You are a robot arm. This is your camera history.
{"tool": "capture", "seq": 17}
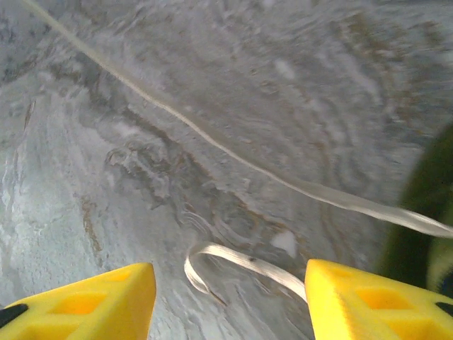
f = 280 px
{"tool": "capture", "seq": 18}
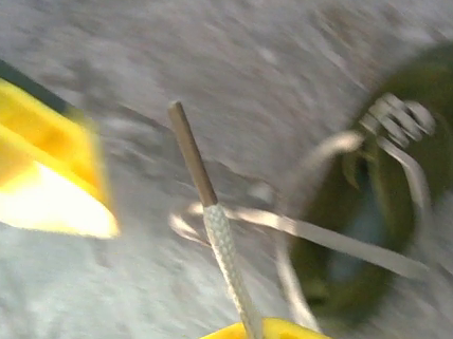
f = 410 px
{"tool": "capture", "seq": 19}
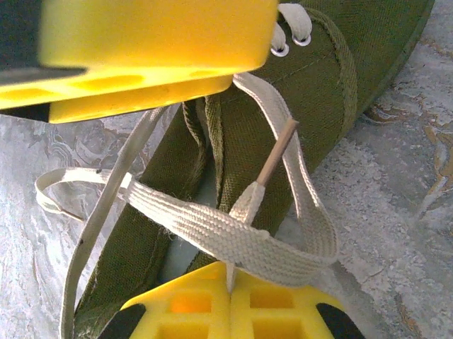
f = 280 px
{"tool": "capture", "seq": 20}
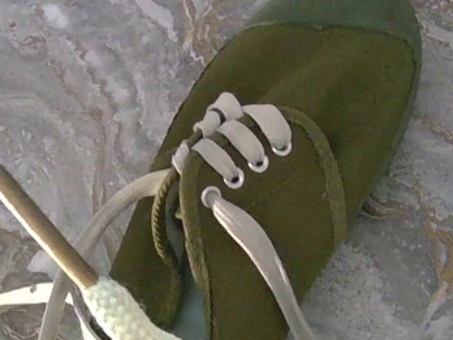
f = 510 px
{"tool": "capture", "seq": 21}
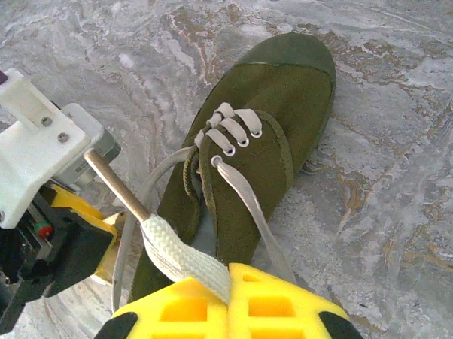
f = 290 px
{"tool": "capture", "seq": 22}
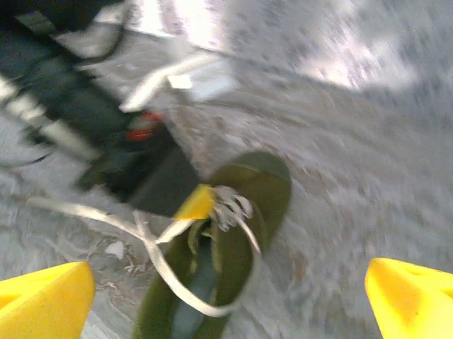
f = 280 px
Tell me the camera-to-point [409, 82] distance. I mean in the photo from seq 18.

32.7 centimetres.

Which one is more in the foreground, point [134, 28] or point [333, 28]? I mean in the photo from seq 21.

Point [333, 28].

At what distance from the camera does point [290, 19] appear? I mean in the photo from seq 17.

31.7 centimetres.

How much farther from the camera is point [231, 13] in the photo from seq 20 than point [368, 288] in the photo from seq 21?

11.6 centimetres.

